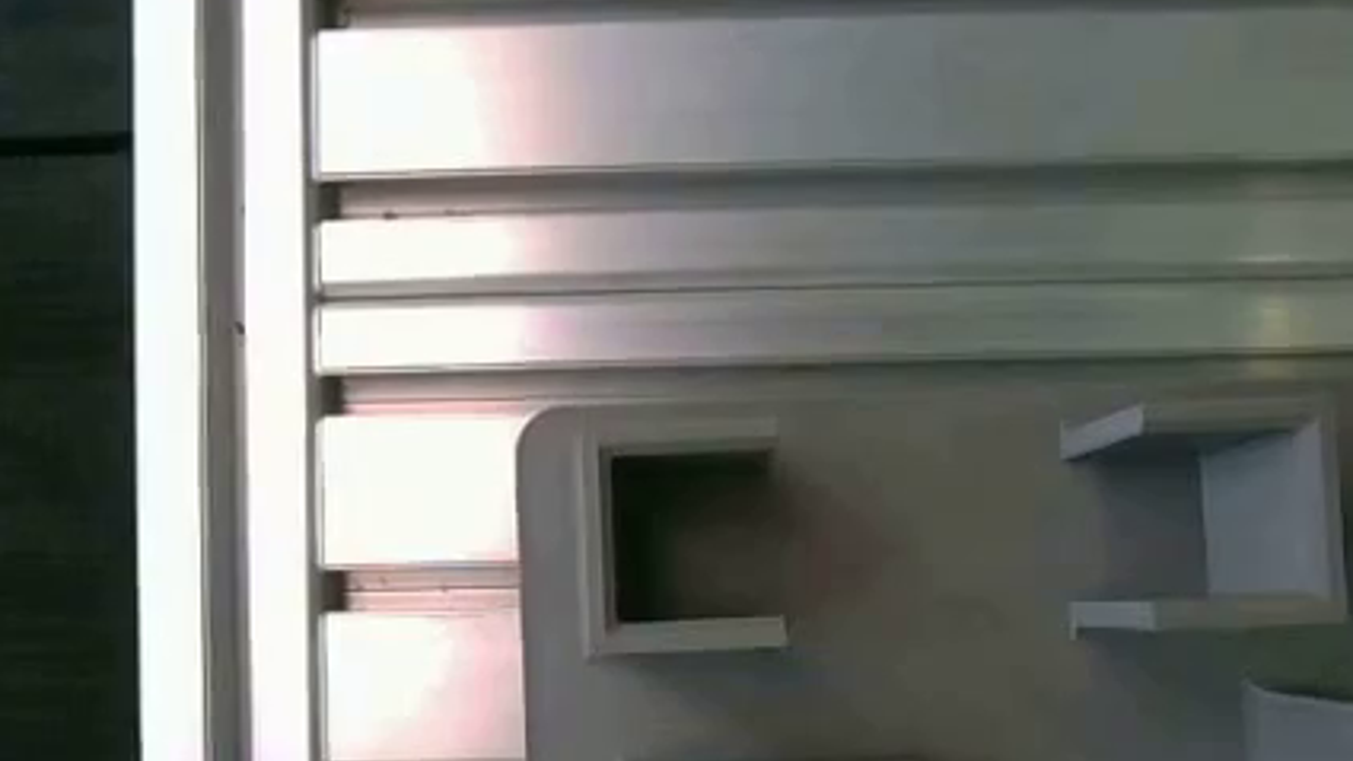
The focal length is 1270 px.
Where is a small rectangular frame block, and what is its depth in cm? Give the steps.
Location: (1268, 539)
Edge pixels: (1197, 398), (1210, 627)
Size in the image = √((1210 - 1197)² + (627 - 398)²) = 229 px
Physical size ≈ 3.8 cm
Distance = focal length · physical size / size in the image = 1270 · 3.8 / 229 = 21.1 cm
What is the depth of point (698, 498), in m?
0.25
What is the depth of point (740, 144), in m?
0.26
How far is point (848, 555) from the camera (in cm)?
24.9
